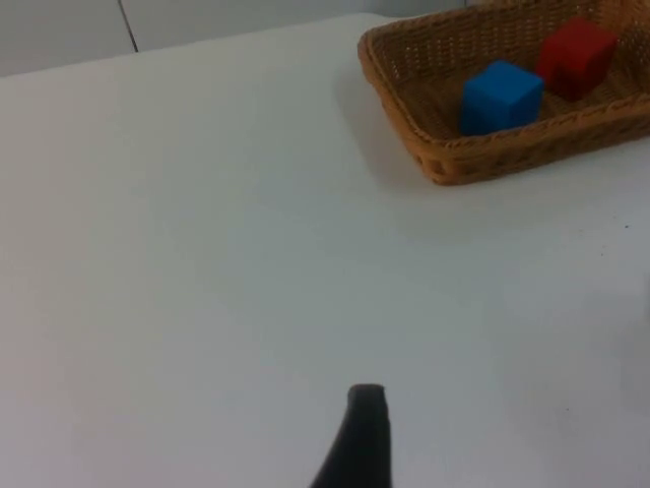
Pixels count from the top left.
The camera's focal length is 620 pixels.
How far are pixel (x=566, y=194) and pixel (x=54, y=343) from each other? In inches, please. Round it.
17 in
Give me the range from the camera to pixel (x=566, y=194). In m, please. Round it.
0.53 m
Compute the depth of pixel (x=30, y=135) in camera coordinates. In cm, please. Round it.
63 cm
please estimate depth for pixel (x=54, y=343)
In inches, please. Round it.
19 in
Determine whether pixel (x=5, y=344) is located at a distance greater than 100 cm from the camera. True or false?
False
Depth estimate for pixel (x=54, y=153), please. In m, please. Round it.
0.62 m
